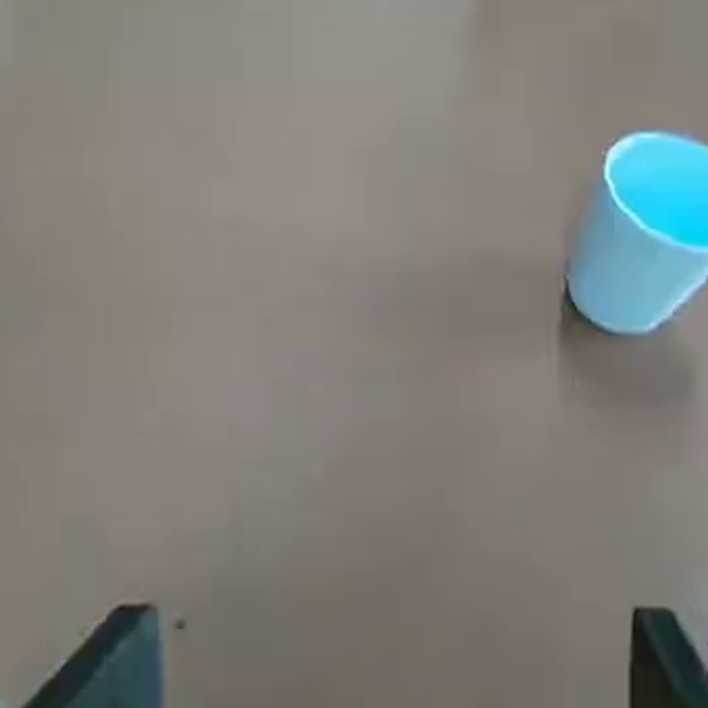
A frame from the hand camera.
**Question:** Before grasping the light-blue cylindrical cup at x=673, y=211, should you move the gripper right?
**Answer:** yes

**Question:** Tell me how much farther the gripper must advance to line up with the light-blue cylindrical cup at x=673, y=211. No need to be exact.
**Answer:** I'd say 11 in.

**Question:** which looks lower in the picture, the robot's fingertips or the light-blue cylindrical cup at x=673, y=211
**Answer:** The robot's fingertips are lower in the picture.

